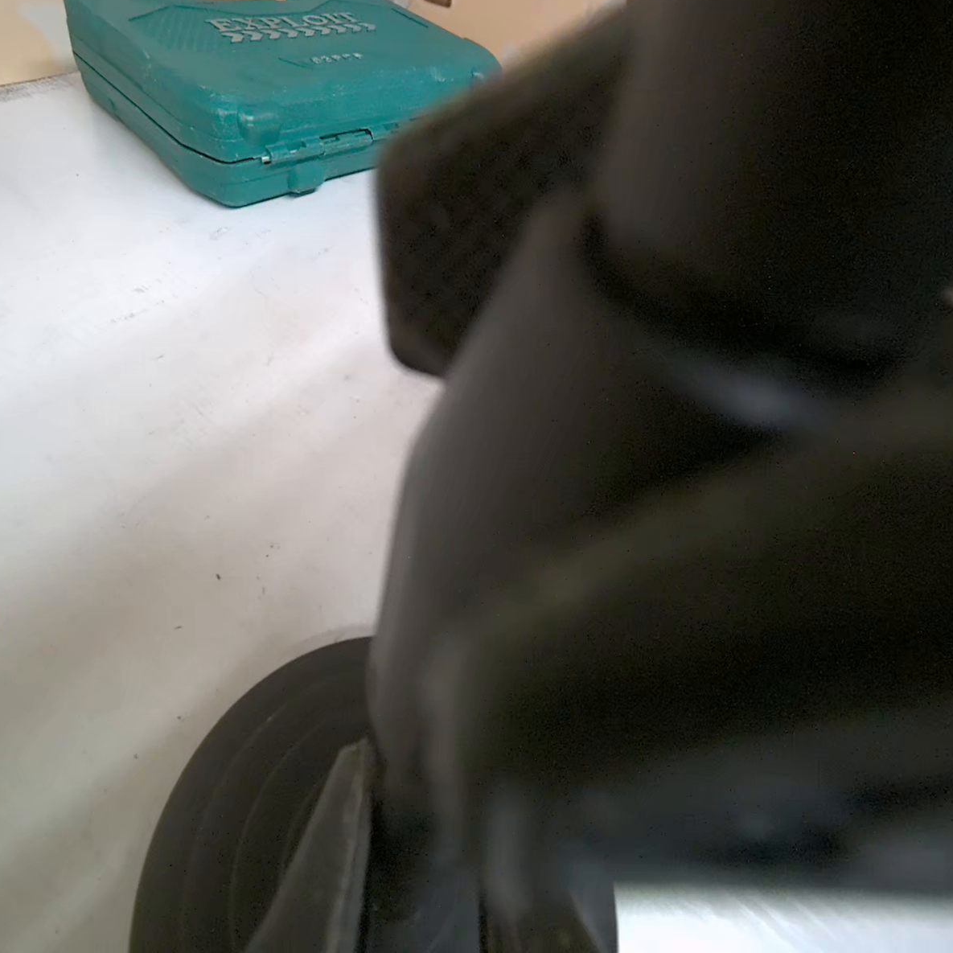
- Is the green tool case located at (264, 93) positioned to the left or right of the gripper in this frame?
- left
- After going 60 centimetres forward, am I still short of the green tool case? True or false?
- false
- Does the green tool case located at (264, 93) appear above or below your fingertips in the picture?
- above
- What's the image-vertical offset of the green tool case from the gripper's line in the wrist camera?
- 12.7 centimetres up
